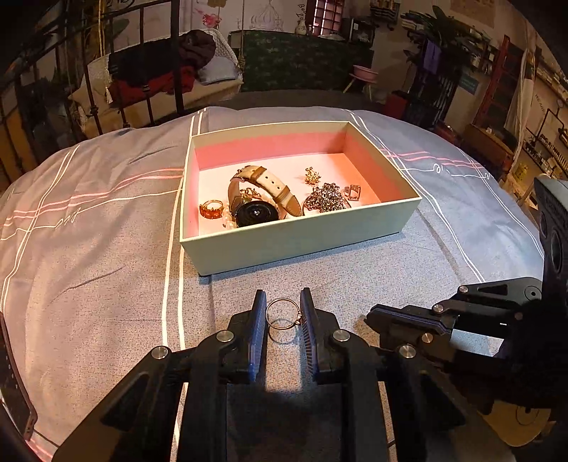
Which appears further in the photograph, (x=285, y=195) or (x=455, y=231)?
(x=455, y=231)

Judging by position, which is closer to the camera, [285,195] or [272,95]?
[285,195]

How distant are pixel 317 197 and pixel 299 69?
253.2cm

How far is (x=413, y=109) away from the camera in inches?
59.29

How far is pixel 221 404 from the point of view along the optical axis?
49 mm

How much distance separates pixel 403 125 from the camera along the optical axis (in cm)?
41.1

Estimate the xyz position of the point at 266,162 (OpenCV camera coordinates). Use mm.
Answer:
(-22, -94, 256)

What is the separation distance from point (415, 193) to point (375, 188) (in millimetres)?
66

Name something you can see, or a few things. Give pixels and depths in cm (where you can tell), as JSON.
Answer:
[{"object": "grey striped cover", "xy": [89, 267]}, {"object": "orange ring", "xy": [212, 209]}, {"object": "beige-strapped watch", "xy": [257, 214], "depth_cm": 19.5}, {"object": "pale green box", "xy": [302, 242], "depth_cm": 16.4}, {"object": "gold brooch", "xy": [312, 175], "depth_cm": 23.6}, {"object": "thin gold ring", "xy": [299, 317]}]

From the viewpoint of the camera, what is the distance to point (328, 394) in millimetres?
112

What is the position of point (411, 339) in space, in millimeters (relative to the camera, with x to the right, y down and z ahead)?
(76, 59, 103)

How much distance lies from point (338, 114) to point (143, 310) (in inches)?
18.14

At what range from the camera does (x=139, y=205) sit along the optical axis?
207mm

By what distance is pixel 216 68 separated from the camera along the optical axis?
41.15 inches

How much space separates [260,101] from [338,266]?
81.05 inches

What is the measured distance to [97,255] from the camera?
0.525ft

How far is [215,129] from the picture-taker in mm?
306

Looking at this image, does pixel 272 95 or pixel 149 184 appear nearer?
pixel 149 184
